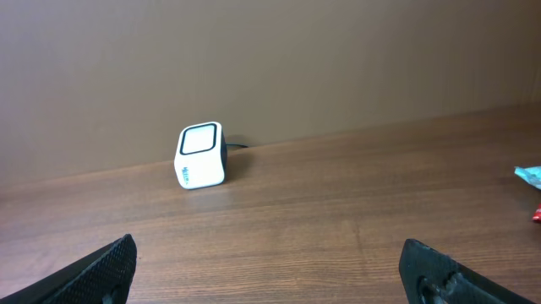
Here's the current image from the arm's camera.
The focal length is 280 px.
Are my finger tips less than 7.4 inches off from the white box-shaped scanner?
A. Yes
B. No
B
